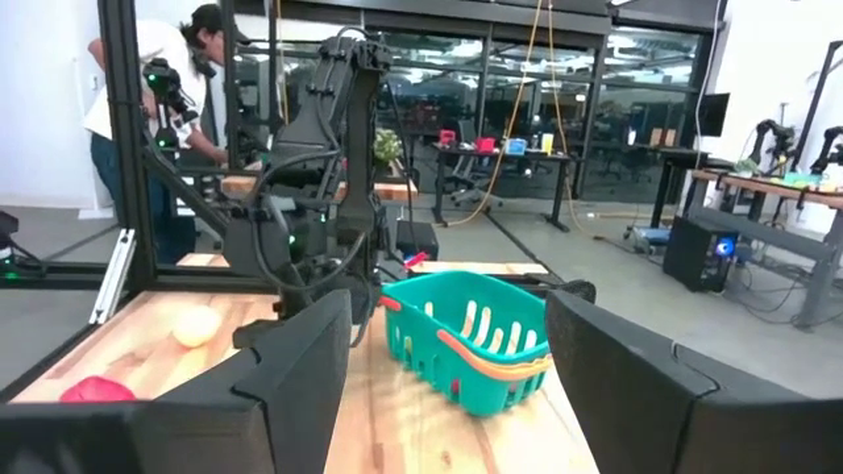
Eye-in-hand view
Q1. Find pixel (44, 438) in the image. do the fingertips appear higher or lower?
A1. The fingertips are higher in the image.

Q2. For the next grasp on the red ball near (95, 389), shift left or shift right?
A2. I'm going with left.

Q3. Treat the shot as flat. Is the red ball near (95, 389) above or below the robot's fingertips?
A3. In the shot, the red ball near (95, 389) is below the robot's fingertips.

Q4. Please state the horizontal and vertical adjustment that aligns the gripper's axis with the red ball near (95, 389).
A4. The gripper should go 0.312 m left and 0.214 m down.

